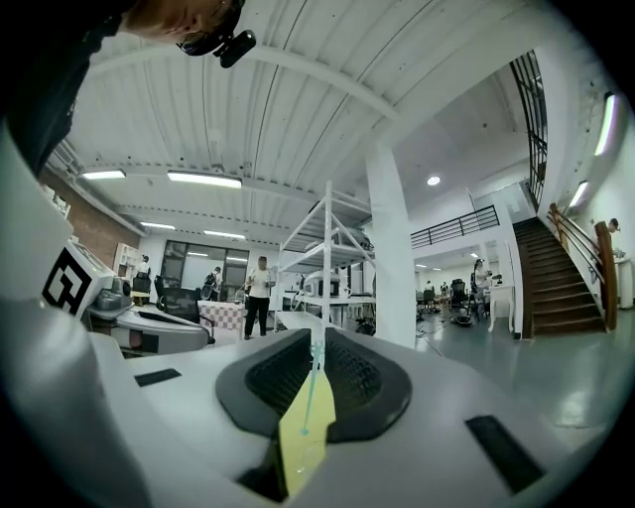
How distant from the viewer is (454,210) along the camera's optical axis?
456.9cm

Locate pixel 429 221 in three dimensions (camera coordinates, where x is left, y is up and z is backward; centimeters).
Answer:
(-473.0, 138.5, -553.0)

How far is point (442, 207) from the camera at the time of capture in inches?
198.31

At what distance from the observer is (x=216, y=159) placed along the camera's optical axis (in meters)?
1.76

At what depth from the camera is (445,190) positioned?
15.965ft

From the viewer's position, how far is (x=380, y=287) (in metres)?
1.09

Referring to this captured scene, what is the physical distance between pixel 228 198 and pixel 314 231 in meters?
2.21

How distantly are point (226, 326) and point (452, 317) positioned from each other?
4931mm

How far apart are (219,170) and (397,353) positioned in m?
2.29

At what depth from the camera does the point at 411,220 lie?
627.3cm

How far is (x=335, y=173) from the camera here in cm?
213.1

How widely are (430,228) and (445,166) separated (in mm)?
2575

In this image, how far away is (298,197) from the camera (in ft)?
8.26

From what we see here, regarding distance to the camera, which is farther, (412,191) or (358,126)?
(412,191)

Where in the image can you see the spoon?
(315,368)

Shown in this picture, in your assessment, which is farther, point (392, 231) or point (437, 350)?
point (437, 350)

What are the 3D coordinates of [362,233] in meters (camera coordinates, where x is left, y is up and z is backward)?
(-0.409, 0.190, -1.368)

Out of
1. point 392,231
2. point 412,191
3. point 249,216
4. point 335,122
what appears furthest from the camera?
point 412,191
